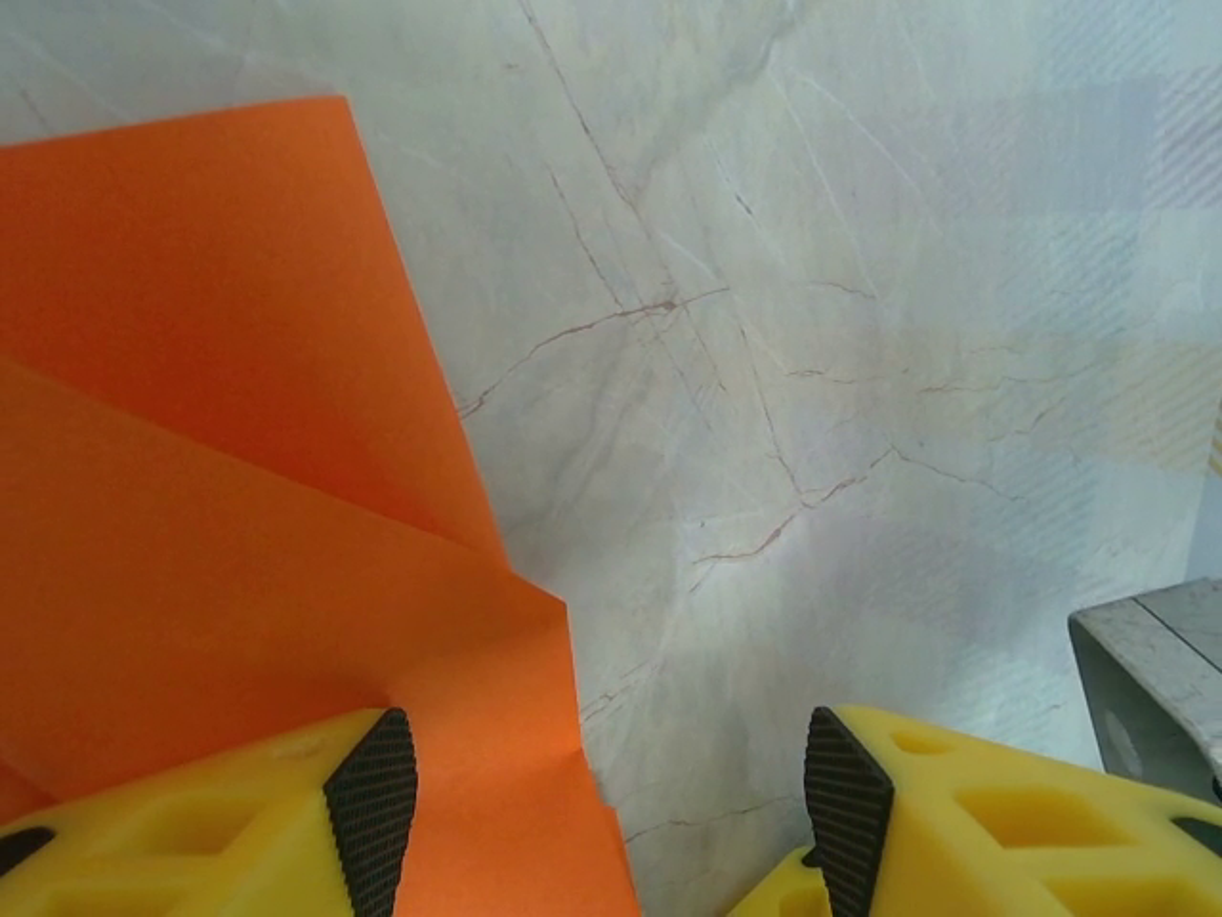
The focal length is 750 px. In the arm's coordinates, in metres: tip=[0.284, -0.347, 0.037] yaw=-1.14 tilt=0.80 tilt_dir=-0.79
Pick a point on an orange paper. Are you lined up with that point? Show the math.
Orange paper: at (252, 549)
Spot straight below the gripper: (526, 698)
Gap right in the image ≈ -0.033 m
Gap up in the image ≈ 0.029 m
Image right, in the arm's axes = (cos(yaw), sin(yaw)) = (cos(-1.14), sin(-1.14)) = (0.418, -0.909)
Image up, in the arm's axes = (-sin(yaw), cos(yaw)) = (0.909, 0.418)
Move = gap right × image right + gap up × image up = -0.033 × (0.418, -0.909) + 0.029 × (0.909, 0.418) = (0.013, 0.042) m
New position = tip + move = (0.284, -0.347) + (0.013, 0.042) = (0.297, -0.305) m
Length of the move = √(0.013² + 0.042²) = 0.044 m
Lined up (within 0.02 m)? 0.044 ≥ 0.02, so no
